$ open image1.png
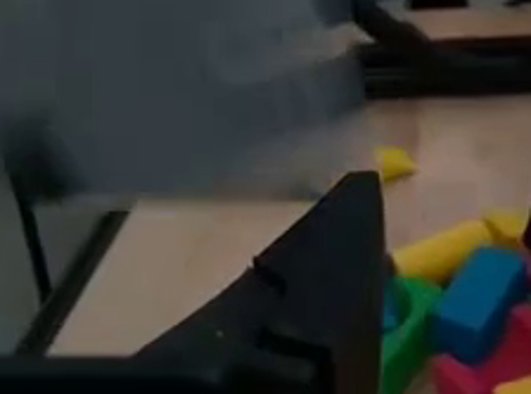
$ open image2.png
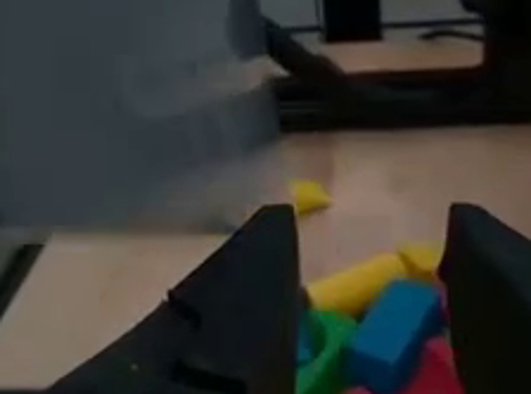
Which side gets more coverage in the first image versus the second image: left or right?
Left.
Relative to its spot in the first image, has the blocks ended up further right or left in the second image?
Left.
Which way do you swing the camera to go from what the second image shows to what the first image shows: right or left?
Left.
